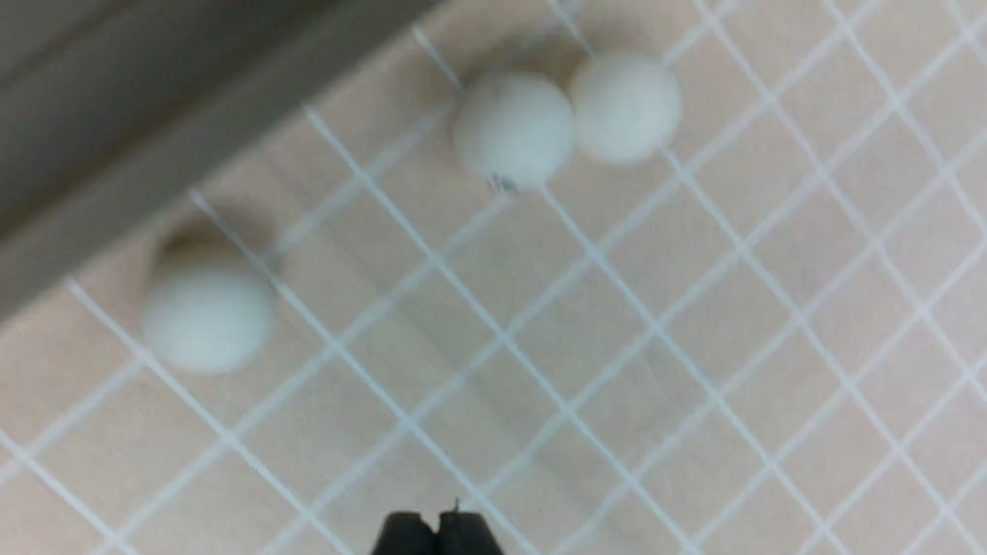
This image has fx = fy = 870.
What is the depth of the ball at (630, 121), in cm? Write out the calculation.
Physical size ≈ 3.6 cm
Opposite edges: (618, 50), (637, 162)
Size in pixels = √((637 − 618)² + (162 − 50)²) = 114 px
Distance = focal length × physical size ÷ size in pixels = 870 × 3.6 ÷ 114 = 27.5 cm
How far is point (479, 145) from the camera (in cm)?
27.1
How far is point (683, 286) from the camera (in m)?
0.328
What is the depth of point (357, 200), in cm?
29.0
